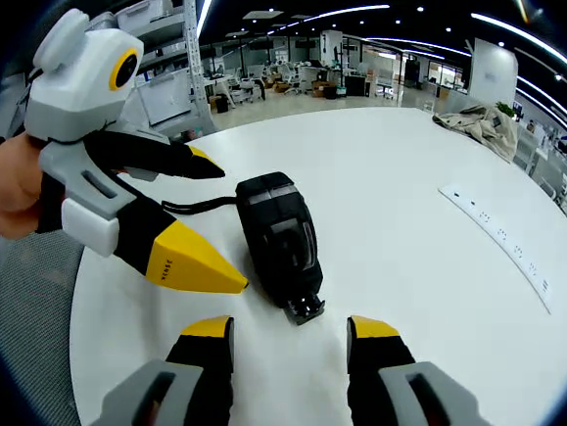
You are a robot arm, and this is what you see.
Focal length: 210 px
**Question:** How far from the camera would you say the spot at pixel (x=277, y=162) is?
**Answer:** 34.6 centimetres

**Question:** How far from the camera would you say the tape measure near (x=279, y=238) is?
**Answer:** 13.0 centimetres

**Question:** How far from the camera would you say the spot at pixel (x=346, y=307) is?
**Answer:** 15.6 centimetres

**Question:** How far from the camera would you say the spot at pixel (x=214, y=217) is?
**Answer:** 25.3 centimetres

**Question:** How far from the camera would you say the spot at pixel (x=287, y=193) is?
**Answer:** 13.8 centimetres

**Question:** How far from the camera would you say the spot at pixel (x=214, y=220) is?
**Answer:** 24.8 centimetres

